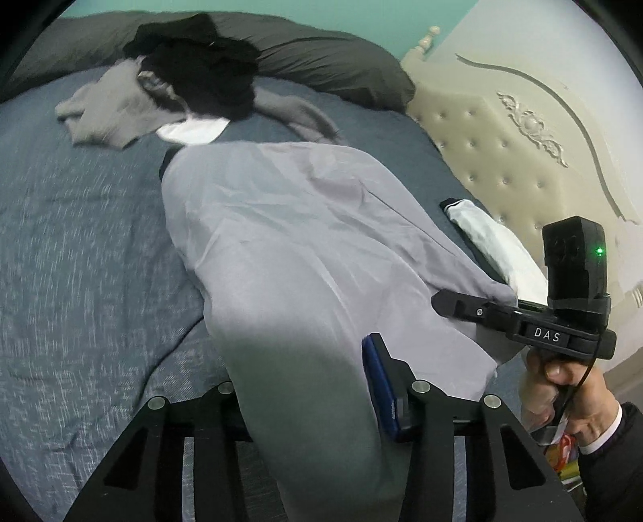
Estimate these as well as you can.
Assess if the spot at (422, 170) is at a larger distance from the camera than the spot at (482, 286).
Answer: Yes.
Please report how much more distance separates the camera from the spot at (188, 316) than from the spot at (394, 378). Measure in centimetres. Leave out the unit.
Answer: 10.8
Can you estimate how far the spot at (189, 308) is from the spot at (188, 316), in centimetres? Leave out the unit.
Answer: 0.7
Give me the direct distance from the spot at (435, 241) to the spot at (457, 174). Measure in centimetres. Leave out the unit.
Answer: 79.7
How far off is the spot at (435, 241) from whoever took this picture, in centimetres? Leave out the unit.
Answer: 18.7
